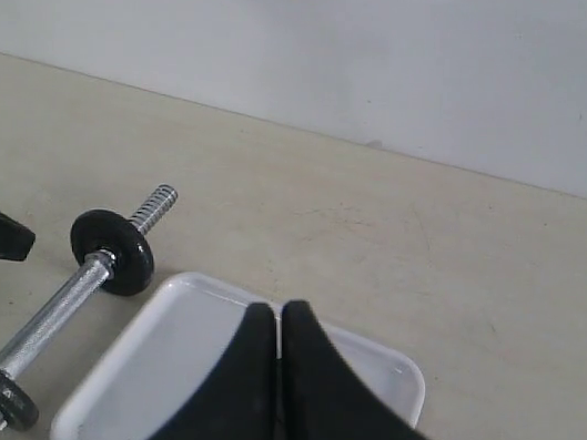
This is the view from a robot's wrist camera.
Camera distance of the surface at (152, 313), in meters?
The camera is 0.530 m from the surface at (152, 313).
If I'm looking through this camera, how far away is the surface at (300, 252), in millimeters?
The camera is 593 mm from the surface at (300, 252).
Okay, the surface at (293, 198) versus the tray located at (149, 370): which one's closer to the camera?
Should be the tray located at (149, 370).
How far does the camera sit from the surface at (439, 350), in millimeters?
Maybe 502 mm.
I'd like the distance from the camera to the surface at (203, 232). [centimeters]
Roughly 61.7 cm.
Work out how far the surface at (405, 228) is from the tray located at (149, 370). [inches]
Around 12.1 in.
